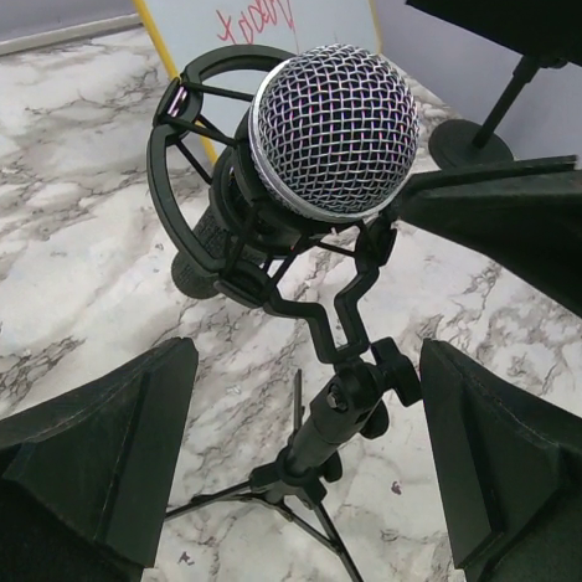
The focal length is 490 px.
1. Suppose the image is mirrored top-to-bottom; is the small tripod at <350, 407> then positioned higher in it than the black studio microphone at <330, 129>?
yes
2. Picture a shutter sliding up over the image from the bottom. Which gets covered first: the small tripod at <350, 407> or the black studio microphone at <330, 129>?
the small tripod
